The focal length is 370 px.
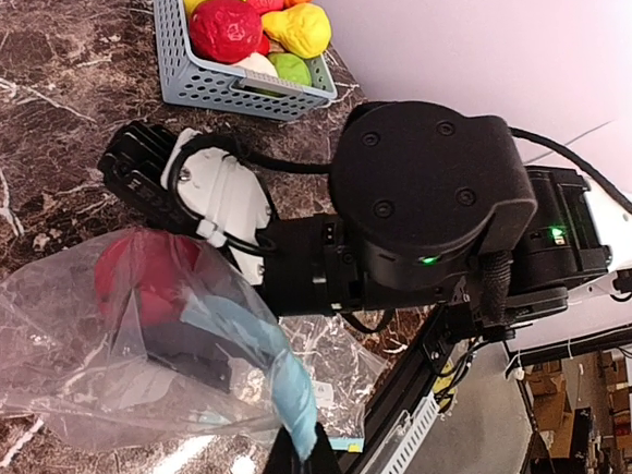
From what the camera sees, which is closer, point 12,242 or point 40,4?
point 12,242

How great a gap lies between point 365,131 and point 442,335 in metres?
0.52

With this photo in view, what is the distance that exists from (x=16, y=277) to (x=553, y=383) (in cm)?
353.7

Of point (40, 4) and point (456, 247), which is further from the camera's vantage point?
point (40, 4)

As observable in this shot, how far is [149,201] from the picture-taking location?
0.15m

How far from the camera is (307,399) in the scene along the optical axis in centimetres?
8.6

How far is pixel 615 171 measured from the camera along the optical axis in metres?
0.52

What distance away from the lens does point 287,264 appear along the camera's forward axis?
0.620ft

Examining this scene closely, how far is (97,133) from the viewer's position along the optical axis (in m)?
0.31

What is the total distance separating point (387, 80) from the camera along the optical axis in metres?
0.72

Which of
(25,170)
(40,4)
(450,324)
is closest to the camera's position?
(25,170)

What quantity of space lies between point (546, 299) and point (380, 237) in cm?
11.9

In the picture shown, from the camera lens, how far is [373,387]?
0.45m

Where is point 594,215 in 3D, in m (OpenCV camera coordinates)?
(0.166, -0.013, 0.180)

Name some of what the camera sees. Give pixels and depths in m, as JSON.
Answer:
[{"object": "bag", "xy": [41, 359], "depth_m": 0.209}]

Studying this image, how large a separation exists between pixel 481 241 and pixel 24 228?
12.42 inches

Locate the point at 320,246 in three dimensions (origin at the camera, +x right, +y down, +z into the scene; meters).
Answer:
(0.002, 0.005, 0.189)

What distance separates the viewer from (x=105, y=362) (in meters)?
0.22
